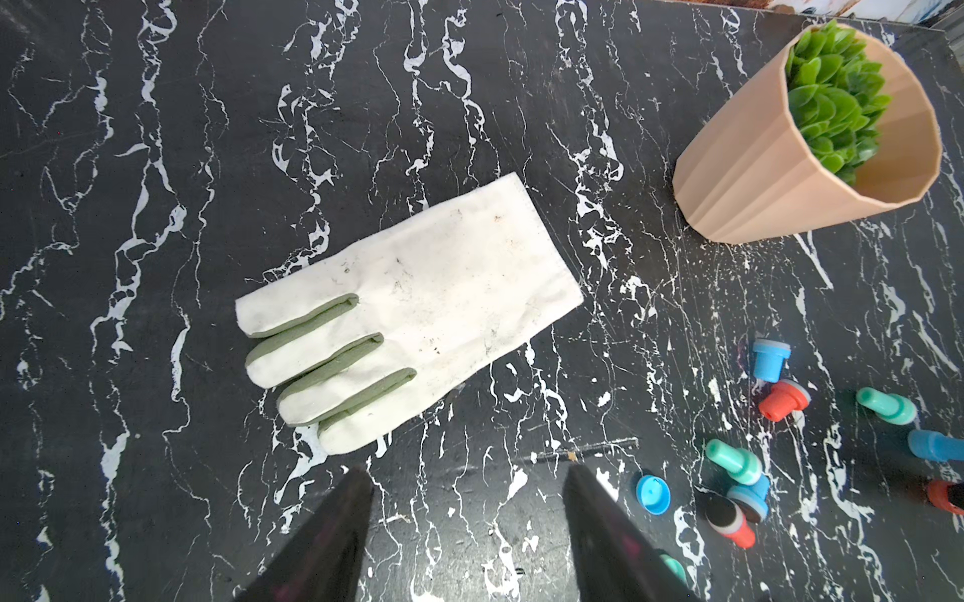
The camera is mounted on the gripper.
**Could you tell me the width of the white glove?
(a) 26.3 cm (b) 13.4 cm**
b

**Distance of the white glove from the lens?
(a) 48.1 cm (b) 27.1 cm**
b

**Length of the white glove (longest side)?
(a) 25.0 cm (b) 11.7 cm**
a

**In three-dimensional space, how far apart are the potted plant @ [783, 172] and the white glove @ [418, 302]?
(a) 27.8 cm (b) 6.6 cm (c) 13.5 cm (d) 3.2 cm**
a

